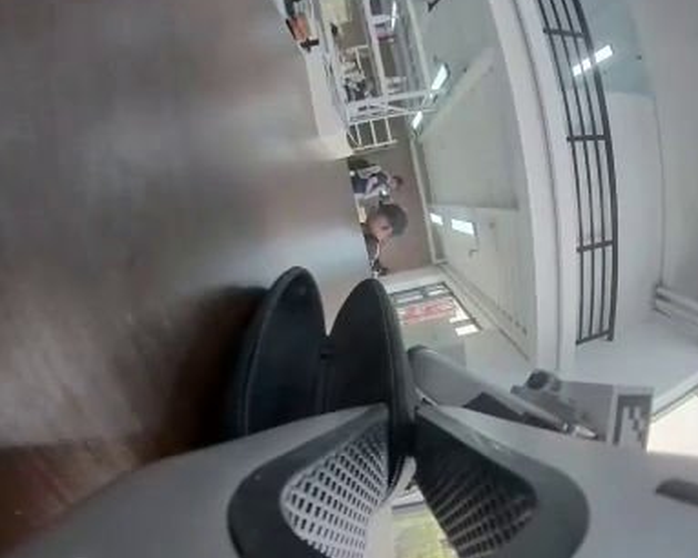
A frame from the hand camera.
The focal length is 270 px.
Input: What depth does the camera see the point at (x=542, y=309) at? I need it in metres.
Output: around 2.545 metres
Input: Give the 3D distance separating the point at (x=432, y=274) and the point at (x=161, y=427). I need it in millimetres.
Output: around 6725 millimetres
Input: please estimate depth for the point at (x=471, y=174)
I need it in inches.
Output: around 164.5 inches
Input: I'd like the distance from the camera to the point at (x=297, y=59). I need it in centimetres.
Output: around 39.8 centimetres
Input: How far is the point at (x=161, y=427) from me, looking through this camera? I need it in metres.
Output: around 0.091 metres
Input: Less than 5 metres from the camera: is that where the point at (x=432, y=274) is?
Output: no
